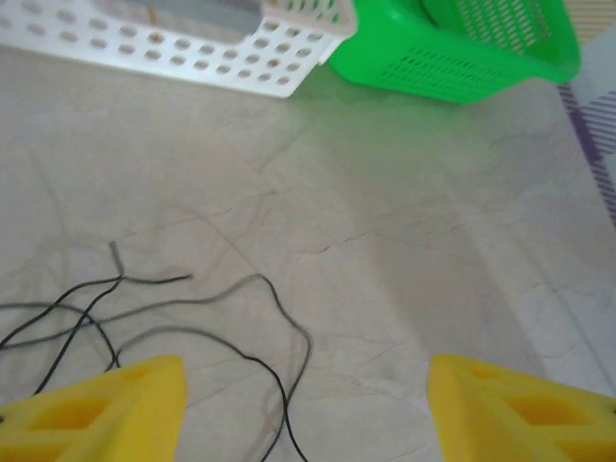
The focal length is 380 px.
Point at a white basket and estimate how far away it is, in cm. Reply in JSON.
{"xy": [110, 33], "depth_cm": 20.7}
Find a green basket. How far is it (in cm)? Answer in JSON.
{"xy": [449, 50], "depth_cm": 25.8}
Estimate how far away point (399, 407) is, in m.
0.257
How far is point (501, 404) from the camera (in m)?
0.066
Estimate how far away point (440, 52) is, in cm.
26.6
